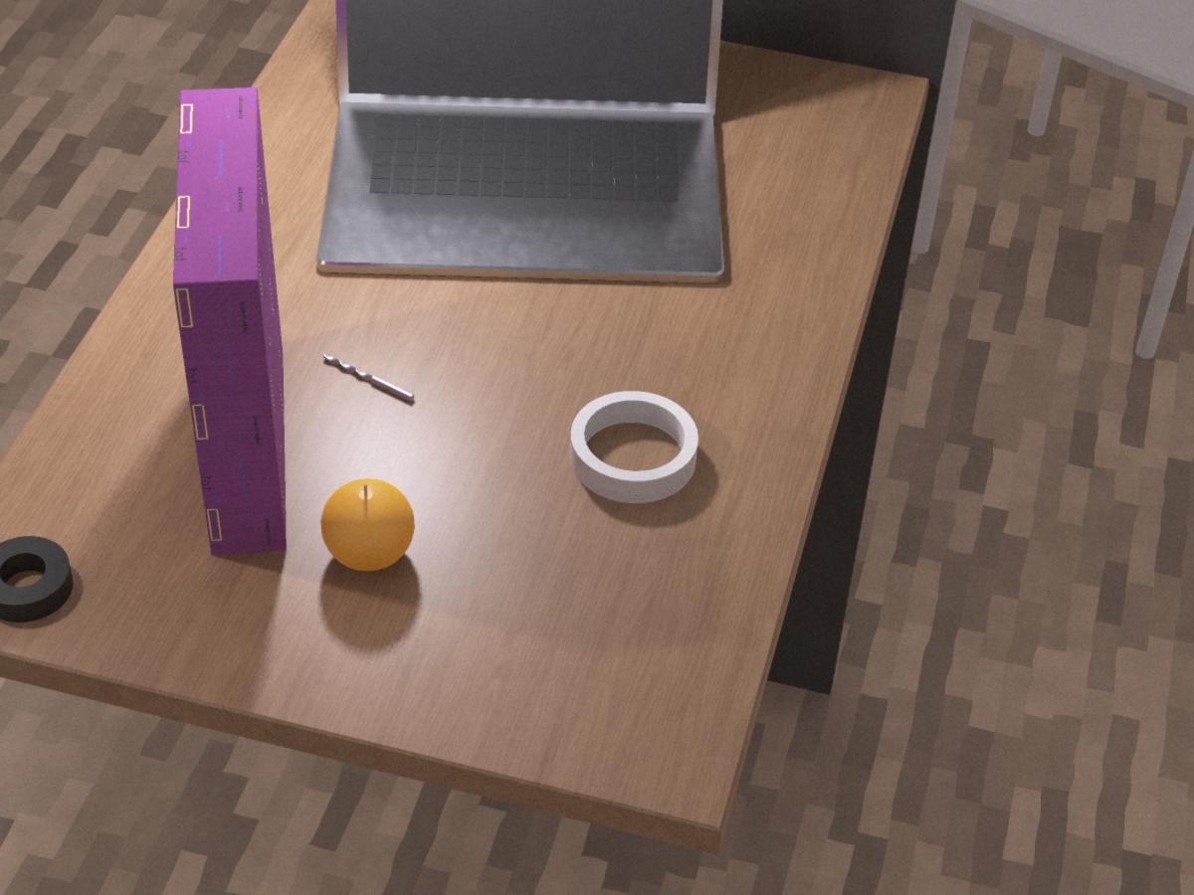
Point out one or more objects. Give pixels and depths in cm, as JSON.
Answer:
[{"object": "box", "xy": [230, 319], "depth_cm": 137.0}]

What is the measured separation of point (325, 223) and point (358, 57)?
185 millimetres

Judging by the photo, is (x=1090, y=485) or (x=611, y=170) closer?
(x=611, y=170)

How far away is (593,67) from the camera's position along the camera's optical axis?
1.879 m

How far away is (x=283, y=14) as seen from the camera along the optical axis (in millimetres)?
3627

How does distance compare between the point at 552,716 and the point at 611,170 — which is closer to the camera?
the point at 552,716

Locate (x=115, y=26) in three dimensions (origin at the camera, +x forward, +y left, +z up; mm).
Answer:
(3585, 814, 713)

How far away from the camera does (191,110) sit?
1472 millimetres

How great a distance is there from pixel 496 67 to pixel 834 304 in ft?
1.262

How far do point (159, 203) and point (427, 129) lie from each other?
1484mm

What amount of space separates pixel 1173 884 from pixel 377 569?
1.318 metres

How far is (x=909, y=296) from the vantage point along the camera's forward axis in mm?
3162

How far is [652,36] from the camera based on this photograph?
1864 mm

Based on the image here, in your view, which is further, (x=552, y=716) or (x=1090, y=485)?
(x=1090, y=485)

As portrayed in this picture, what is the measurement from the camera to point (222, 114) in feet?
4.824

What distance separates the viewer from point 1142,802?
8.290ft

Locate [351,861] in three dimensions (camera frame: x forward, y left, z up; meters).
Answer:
(2.430, 0.281, -0.475)

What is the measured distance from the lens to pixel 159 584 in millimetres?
1506
